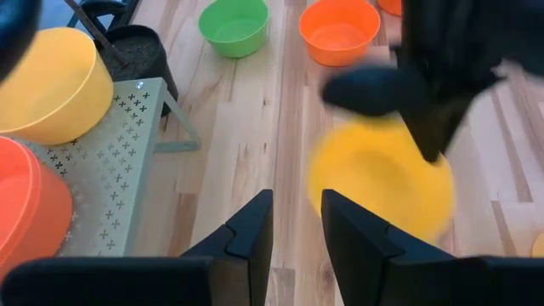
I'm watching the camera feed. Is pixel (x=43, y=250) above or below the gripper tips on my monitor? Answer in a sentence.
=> In the photo, pixel (x=43, y=250) is below the gripper tips.
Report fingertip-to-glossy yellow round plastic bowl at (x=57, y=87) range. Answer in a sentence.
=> Distance is 0.319 m.
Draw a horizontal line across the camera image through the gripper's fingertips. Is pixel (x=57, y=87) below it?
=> No.
